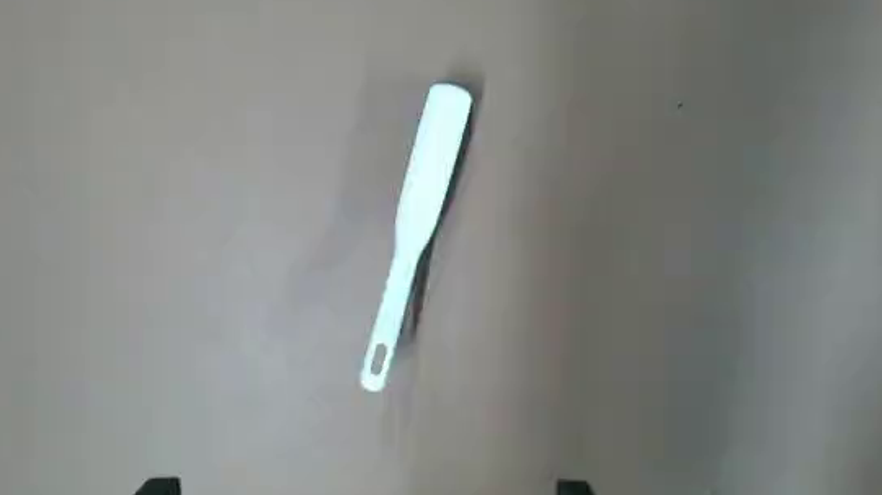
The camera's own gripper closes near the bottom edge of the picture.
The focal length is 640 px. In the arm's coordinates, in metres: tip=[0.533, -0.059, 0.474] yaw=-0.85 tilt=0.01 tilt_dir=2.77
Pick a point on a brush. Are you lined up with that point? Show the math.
Brush: pixel (417, 221)
Where the gripper would land: (408, 279)
Offset right in the picture ≈ 0.008 m
Offset up in the picture ≈ 0.053 m
Picture right, in the arm's axes = (cos(yaw), sin(yaw)) = (cos(-0.85), sin(-0.85)) = (0.660, -0.751)
Picture up, in the arm's axes = (-sin(yaw), cos(yaw)) = (0.751, 0.660)
Move = offset right × picture right + offset up × picture up = 0.008 × (0.660, -0.751) + 0.053 × (0.751, 0.660) = (0.045, 0.029) m
Goal = tip + move = (0.533, -0.059) + (0.045, 0.029) = (0.578, -0.030) m
Distance to move = √(0.045² + 0.029²) = 0.054 m
Lined up (within 0.02 m)? 0.054 ≥ 0.02, so no
